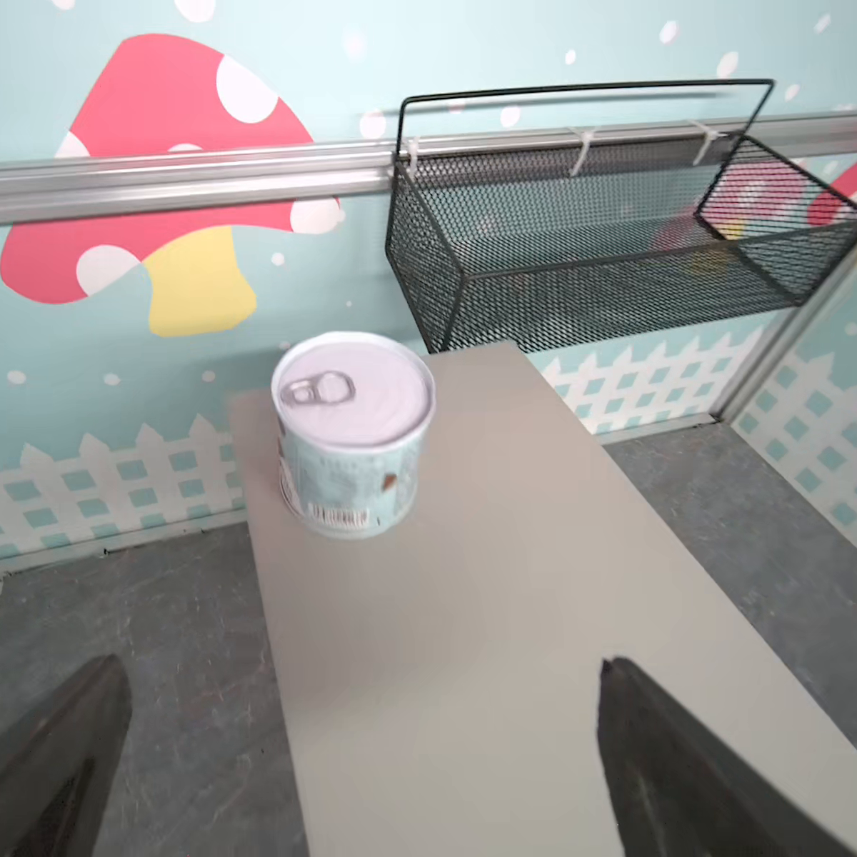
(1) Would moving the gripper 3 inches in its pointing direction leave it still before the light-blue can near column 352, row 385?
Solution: yes
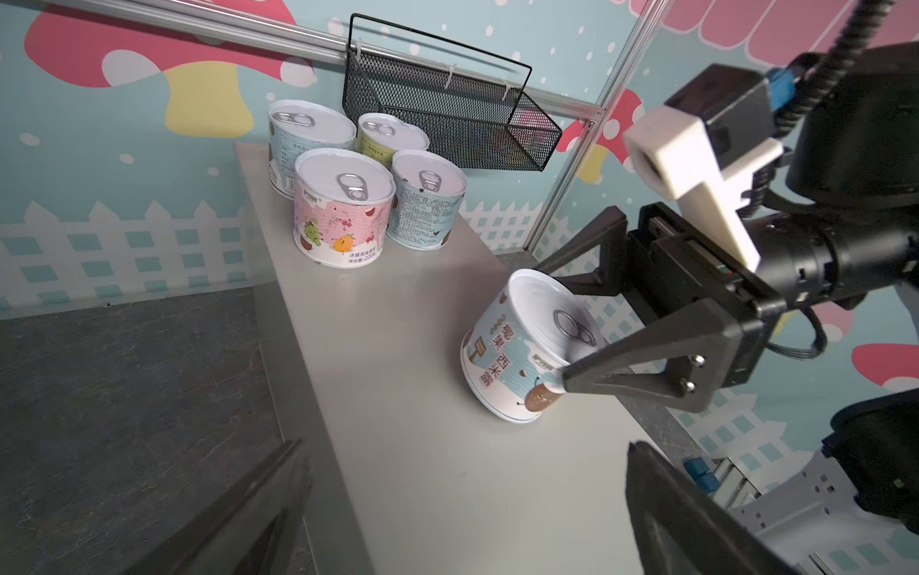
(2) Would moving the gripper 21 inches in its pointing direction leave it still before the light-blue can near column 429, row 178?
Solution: no
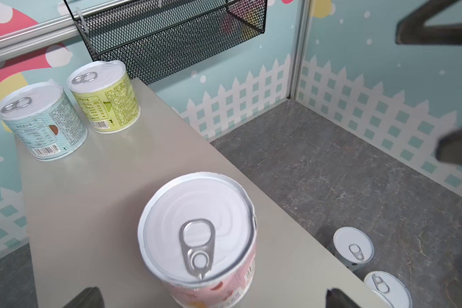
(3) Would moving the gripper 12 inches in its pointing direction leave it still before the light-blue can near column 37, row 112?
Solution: no
